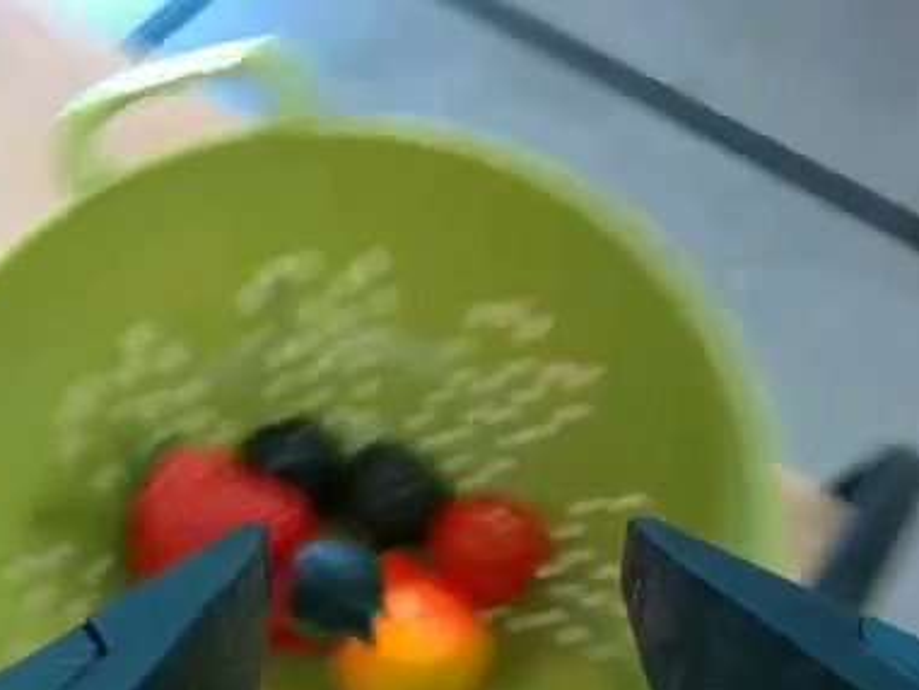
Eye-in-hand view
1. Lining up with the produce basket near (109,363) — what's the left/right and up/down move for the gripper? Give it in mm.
Left by 73 millimetres, up by 9 millimetres
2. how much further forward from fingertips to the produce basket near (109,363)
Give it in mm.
Approximately 73 millimetres
